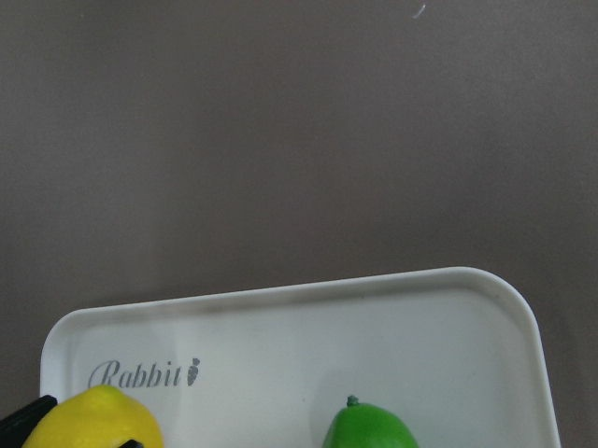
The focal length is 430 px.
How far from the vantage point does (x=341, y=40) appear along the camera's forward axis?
277mm

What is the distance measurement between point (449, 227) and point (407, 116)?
70 mm

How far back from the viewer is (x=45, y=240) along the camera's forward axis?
0.331 meters

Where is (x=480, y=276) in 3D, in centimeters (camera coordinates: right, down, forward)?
(9.1, 2.7, 21.8)

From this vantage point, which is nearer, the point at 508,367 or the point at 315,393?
the point at 508,367

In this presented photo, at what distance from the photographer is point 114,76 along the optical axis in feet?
1.100

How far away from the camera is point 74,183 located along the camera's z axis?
33.1 centimetres

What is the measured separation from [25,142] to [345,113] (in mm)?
269

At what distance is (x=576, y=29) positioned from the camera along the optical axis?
233 mm

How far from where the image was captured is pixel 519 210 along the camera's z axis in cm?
22.8

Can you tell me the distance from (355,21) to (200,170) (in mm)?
140

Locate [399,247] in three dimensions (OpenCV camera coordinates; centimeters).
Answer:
(5.6, 1.4, 24.4)

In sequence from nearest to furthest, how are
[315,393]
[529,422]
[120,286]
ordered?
1. [529,422]
2. [315,393]
3. [120,286]

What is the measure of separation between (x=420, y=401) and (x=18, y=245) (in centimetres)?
31.6

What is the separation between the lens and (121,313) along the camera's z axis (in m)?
0.289

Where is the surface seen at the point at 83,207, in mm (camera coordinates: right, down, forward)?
(-162, -11, 324)

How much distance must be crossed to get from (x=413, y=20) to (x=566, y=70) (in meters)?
0.091

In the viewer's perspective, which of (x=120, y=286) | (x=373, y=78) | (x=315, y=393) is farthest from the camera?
(x=120, y=286)

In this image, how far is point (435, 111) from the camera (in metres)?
0.250

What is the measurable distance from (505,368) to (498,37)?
18.1 centimetres

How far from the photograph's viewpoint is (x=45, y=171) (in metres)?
0.343

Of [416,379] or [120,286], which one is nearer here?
[416,379]

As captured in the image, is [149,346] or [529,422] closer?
[529,422]
